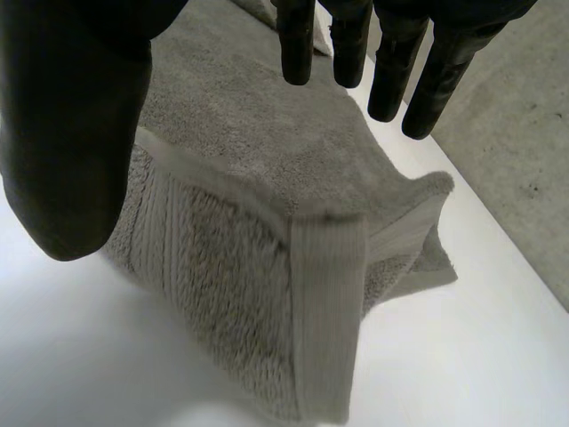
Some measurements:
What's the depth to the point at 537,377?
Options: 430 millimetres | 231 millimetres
430 millimetres
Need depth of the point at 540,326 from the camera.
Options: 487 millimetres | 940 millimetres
487 millimetres
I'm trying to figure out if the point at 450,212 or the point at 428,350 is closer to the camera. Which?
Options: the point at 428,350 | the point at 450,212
the point at 428,350
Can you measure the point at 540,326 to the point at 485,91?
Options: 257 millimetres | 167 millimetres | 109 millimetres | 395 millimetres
395 millimetres
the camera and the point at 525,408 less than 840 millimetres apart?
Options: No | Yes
Yes
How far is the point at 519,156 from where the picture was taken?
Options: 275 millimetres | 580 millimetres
580 millimetres
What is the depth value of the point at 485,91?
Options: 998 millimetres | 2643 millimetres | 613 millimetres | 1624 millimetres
613 millimetres
